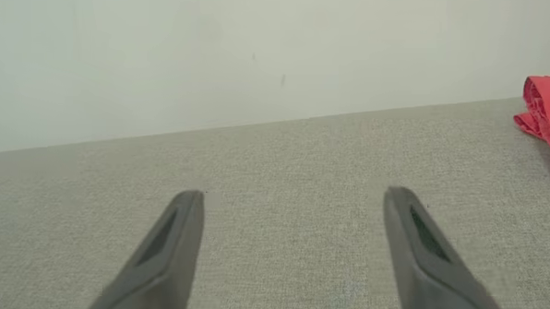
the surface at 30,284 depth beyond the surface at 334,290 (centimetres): 6
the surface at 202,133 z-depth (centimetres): 49
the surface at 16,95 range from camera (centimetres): 73
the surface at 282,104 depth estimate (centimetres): 65
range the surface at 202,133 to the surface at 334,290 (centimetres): 29
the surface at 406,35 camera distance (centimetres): 58
